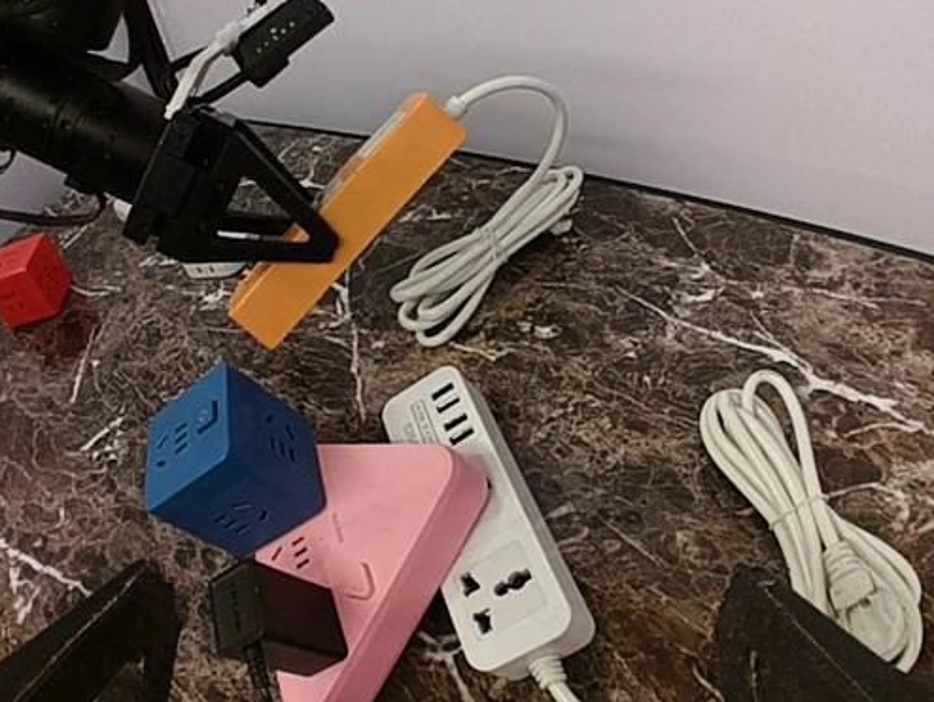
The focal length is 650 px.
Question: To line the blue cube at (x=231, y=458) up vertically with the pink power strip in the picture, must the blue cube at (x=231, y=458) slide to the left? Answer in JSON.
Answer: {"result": "no"}

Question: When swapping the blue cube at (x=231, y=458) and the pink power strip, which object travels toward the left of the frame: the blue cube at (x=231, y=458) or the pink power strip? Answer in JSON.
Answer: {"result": "the pink power strip"}

